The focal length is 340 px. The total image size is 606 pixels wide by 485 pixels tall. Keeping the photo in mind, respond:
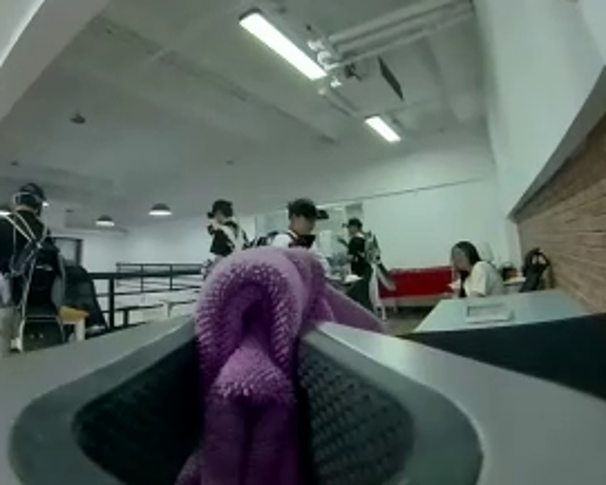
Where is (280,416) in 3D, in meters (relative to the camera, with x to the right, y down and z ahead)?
(-0.006, 0.052, 0.099)

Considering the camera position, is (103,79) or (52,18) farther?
(103,79)

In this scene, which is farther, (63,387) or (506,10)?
(506,10)

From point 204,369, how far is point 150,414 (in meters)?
0.021

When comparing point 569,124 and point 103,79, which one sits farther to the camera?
point 103,79

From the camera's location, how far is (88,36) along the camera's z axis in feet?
8.009

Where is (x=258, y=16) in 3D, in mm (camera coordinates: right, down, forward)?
(-296, -1632, 2083)

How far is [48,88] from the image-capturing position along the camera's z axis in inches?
115.18

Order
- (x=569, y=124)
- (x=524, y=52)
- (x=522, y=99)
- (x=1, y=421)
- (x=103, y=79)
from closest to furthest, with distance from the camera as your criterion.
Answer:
(x=1, y=421)
(x=569, y=124)
(x=524, y=52)
(x=522, y=99)
(x=103, y=79)

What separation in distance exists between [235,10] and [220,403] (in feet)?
10.050

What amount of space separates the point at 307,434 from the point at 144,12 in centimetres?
328.3

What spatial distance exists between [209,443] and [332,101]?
12.589 ft

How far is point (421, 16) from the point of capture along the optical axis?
2132mm

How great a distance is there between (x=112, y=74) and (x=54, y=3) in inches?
105.16

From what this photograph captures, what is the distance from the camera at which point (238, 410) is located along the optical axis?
96mm

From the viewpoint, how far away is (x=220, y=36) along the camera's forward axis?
2.794 meters

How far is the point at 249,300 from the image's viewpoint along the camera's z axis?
9.7 centimetres

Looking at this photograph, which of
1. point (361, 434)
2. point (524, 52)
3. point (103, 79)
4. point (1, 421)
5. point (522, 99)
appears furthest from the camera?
point (103, 79)

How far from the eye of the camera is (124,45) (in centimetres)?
267.6

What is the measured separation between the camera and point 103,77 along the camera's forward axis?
9.956ft

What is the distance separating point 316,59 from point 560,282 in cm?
256.8

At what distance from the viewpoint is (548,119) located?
1051mm

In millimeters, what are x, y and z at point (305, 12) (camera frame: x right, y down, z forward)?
(69, -2009, 2538)
